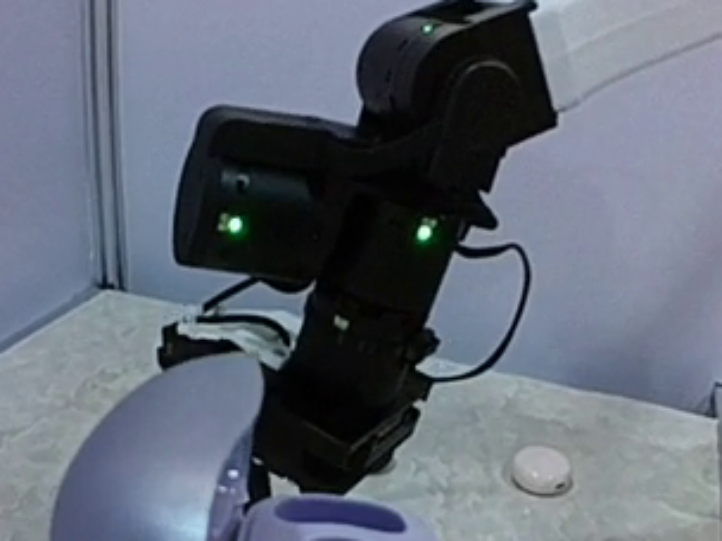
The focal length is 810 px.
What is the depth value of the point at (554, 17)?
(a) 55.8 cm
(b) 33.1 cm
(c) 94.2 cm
(b) 33.1 cm
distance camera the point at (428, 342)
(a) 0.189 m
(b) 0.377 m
(b) 0.377 m
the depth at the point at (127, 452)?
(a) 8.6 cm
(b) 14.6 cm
(a) 8.6 cm
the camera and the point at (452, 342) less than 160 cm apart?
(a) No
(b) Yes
(b) Yes
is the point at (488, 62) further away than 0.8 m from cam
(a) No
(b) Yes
(a) No
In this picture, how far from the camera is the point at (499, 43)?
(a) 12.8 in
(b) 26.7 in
(a) 12.8 in
